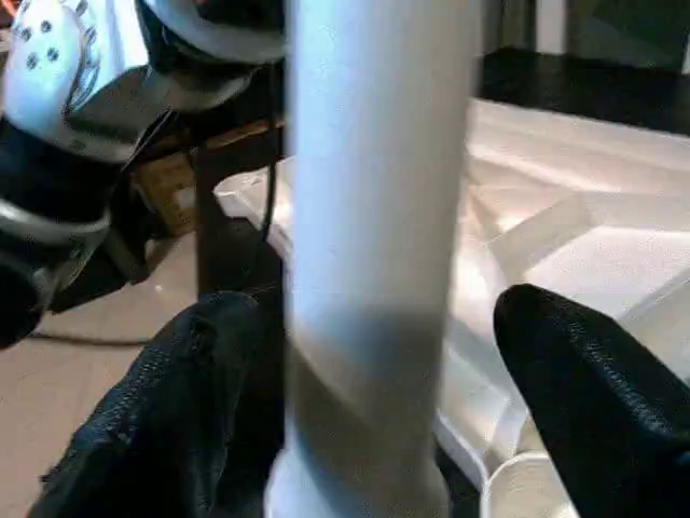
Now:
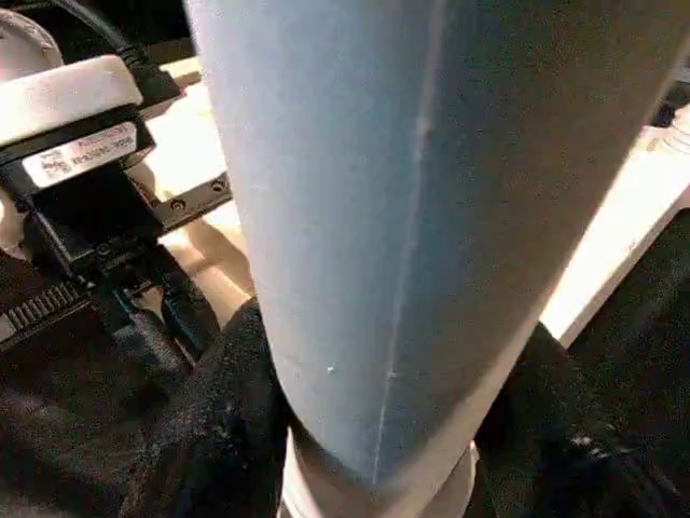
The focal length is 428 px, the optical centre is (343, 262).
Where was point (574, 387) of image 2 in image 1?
on the gripper
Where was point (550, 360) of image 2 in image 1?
on the gripper
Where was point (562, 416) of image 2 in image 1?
on the gripper
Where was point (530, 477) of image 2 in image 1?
on the gripper
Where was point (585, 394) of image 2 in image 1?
on the gripper
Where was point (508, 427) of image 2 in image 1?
on the gripper
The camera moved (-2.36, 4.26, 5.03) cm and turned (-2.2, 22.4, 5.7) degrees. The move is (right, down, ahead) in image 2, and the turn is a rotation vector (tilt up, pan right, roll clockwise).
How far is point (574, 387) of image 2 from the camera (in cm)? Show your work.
In image 1: it moves with the camera, so can't triangulate
Estimated depth ≈ 7.4 cm
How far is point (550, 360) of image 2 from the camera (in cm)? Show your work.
In image 1: it moves with the camera, so can't triangulate
Estimated depth ≈ 8.0 cm
